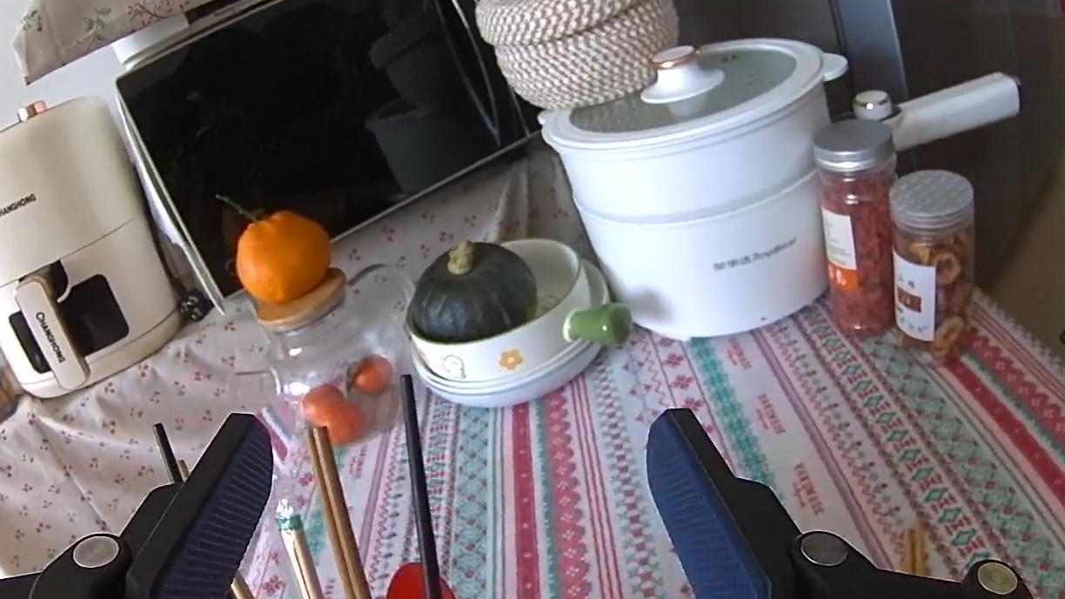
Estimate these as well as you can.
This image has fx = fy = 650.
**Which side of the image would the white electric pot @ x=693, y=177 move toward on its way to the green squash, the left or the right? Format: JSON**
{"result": "left"}

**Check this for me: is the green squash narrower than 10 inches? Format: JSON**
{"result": true}

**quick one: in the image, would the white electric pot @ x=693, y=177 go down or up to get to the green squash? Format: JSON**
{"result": "down"}

